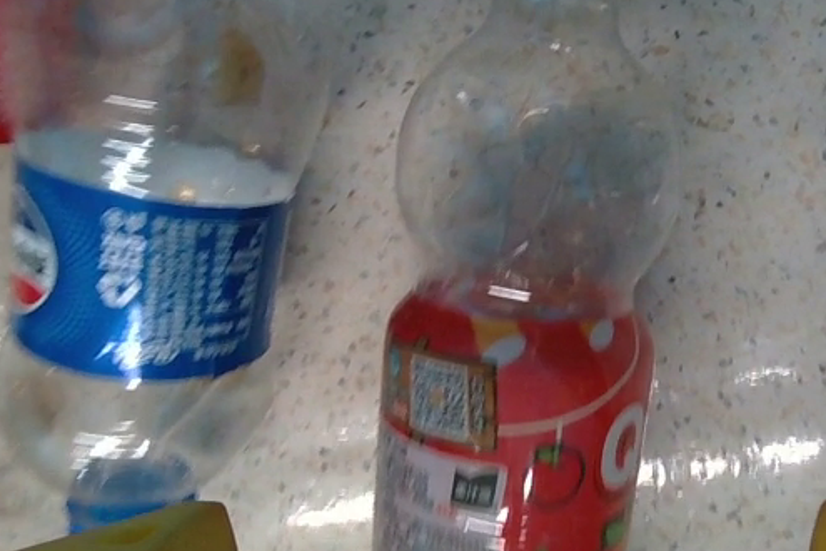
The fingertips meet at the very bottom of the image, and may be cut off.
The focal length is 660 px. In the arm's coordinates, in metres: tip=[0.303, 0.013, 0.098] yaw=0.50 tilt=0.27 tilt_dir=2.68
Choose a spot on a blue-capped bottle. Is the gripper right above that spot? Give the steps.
Blue-capped bottle: pixel (166, 89)
Going straight down, the gripper lands at: (545, 438)
Error right in the picture ≈ -0.075 m
Error up in the picture ≈ 0.065 m
Picture right, in the arm's axes = (cos(yaw), sin(yaw)) = (cos(0.50), sin(0.50)) = (0.878, 0.479)
Picture up, in the arm's axes = (-sin(yaw), cos(yaw)) = (-0.479, 0.878)
Move = error right * picture right + error up * picture up = -0.075 * (0.878, 0.479) + 0.065 * (-0.479, 0.878) = (-0.097, 0.021) m
Goal = tip + move = (0.303, 0.013) + (-0.097, 0.021) = (0.206, 0.034) m
Length of the move = sqrt((-0.097)^2 + 0.021^2) = 0.099 m
Lined up (within 0.02 m)? 0.099 >= 0.02, so no
